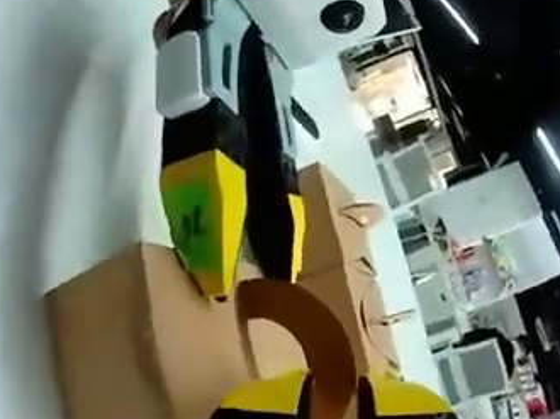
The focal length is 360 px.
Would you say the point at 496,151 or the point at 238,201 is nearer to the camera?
the point at 238,201

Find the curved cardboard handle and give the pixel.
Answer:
(294,350)

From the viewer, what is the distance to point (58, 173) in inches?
6.70

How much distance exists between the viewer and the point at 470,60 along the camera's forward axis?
4.199 m

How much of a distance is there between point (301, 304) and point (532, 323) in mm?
5775

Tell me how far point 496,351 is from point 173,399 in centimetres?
261.3

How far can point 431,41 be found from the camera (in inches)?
173.33

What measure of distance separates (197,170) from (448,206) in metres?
4.875

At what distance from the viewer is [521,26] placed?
106.30 inches

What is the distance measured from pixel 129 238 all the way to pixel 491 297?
12.705 ft

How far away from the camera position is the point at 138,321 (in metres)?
0.103

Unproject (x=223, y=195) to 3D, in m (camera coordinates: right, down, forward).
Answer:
(-0.019, -0.004, 0.119)

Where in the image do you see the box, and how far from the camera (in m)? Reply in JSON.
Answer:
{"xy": [134, 358], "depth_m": 0.101}

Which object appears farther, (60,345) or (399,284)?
(399,284)

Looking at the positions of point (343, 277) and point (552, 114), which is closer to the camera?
point (343, 277)

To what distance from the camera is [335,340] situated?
124 mm

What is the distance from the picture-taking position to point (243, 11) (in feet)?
0.516

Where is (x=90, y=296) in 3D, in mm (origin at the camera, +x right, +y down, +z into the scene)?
(-72, 32, 118)

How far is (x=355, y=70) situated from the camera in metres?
5.094
